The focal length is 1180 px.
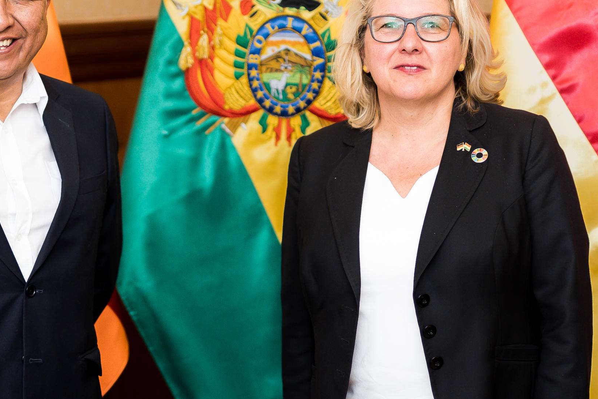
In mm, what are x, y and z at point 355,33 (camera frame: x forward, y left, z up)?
(1846, -88, 260)

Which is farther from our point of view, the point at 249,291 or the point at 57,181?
the point at 249,291

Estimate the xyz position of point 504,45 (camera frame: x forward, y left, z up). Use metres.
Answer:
(2.08, -0.36, 0.27)

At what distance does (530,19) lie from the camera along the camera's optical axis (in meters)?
2.07

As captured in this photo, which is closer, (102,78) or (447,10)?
(447,10)

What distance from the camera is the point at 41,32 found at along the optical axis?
1.75 metres

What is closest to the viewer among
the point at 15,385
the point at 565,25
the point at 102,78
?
the point at 15,385

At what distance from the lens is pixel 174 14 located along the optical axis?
87.4 inches

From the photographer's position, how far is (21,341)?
5.53ft

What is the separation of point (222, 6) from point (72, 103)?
0.48 metres

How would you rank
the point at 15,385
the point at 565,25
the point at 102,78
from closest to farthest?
the point at 15,385
the point at 565,25
the point at 102,78

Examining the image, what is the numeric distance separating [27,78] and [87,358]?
435 mm

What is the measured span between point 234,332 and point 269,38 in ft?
1.82

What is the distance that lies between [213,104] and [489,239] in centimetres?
74

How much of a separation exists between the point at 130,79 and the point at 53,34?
2.25ft

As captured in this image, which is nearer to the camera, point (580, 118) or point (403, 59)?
point (403, 59)

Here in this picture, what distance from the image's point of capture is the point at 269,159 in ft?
7.35

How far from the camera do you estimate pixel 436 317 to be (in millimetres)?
1669

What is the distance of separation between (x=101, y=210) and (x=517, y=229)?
63cm

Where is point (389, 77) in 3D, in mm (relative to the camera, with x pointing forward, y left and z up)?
(1741, -133, 180)

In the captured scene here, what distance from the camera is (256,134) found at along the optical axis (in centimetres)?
224

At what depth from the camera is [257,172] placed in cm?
224

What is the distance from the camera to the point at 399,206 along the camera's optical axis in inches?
68.4
